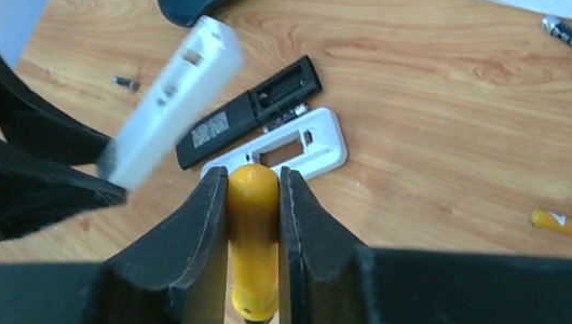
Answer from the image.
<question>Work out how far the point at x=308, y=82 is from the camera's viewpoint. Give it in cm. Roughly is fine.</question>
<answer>38 cm</answer>
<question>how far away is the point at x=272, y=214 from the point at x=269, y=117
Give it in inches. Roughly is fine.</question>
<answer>11 in</answer>
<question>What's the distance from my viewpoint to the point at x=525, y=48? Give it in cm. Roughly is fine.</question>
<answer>31 cm</answer>
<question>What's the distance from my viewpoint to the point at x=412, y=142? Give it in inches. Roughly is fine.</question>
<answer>13 in</answer>
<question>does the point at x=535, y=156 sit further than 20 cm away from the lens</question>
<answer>yes</answer>
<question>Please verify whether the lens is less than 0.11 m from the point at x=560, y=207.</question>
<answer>no</answer>
